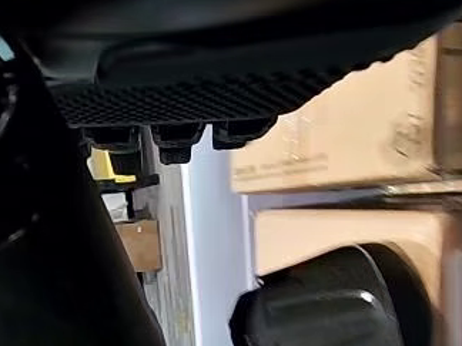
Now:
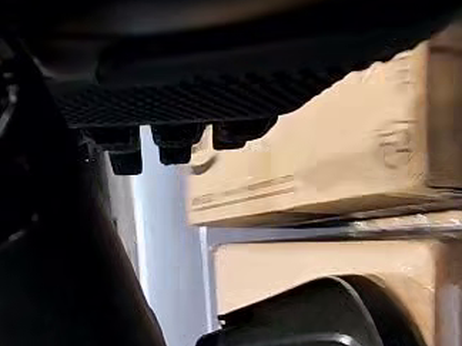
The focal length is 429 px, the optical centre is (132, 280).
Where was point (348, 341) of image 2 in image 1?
[368, 297]
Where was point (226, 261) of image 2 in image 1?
[265, 225]
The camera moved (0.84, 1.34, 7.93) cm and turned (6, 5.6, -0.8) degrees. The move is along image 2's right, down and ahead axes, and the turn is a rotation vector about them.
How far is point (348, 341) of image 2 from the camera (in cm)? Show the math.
In image 1: (368, 297)
Lens distortion: small
Corrected for the turn = (368, 297) rotated by (-6, -5.6, 0.8) degrees = (317, 343)
Disparity in x = 317 − 348 = -31 px
Pixels from centre = 317 − 132 = 185 px
Depth = (focal length × move right − pixels from centre × move ahead) / disparity = (429 × 0.84 − 185 × 7.93) / (-31) = (360.36 − 1467.05) / (-31) = -1106.69 / (-31) = 35.7 cm
